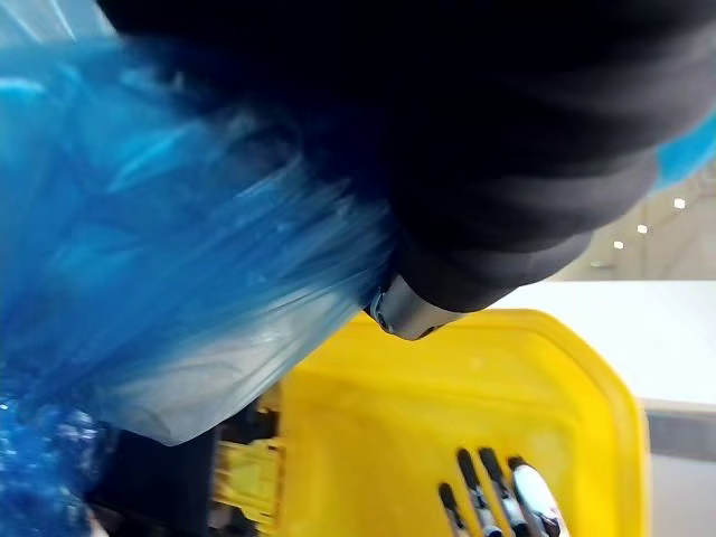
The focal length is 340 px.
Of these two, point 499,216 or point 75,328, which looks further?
point 75,328

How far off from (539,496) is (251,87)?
0.22m

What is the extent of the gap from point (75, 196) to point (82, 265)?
2.3cm

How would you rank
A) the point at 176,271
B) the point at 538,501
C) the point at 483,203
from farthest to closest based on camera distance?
the point at 538,501 → the point at 176,271 → the point at 483,203

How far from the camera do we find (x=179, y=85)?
0.367 feet

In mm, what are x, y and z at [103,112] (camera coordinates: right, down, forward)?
(-97, -61, 125)

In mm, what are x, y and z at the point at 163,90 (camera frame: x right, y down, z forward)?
(-69, -63, 114)

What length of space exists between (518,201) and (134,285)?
111 millimetres

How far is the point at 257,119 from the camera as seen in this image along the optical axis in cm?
10.8

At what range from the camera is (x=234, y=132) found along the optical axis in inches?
4.21

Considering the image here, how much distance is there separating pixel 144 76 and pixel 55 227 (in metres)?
0.06

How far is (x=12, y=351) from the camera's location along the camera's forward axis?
12.2cm

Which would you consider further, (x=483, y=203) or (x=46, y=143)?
(x=46, y=143)

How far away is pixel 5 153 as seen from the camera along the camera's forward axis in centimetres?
11.5

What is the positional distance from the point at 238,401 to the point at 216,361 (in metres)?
0.02

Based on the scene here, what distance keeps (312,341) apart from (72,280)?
8.4 centimetres

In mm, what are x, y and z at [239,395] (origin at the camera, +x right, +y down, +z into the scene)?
(-46, 43, 123)

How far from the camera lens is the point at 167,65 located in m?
0.12

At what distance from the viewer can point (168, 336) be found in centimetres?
11.1

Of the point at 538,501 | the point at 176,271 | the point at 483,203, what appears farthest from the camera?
the point at 538,501

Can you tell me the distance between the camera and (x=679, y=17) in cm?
4.3

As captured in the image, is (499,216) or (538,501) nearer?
(499,216)

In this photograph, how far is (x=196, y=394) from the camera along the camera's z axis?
0.400 feet
